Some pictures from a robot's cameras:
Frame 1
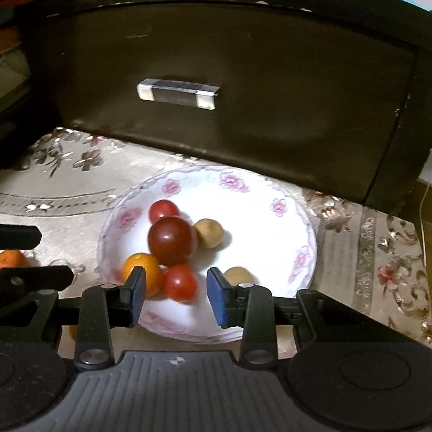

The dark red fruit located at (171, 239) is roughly 37 millimeters across.
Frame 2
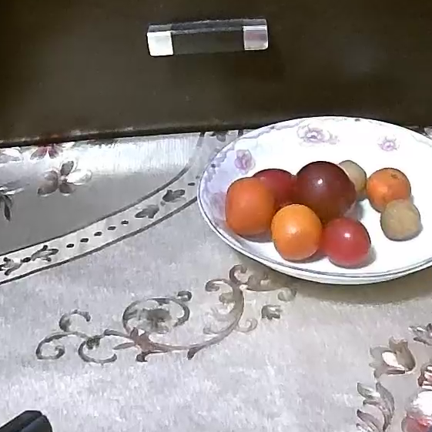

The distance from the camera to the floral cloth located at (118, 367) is 298 millimeters.
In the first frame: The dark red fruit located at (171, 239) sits 210 millimeters from the camera.
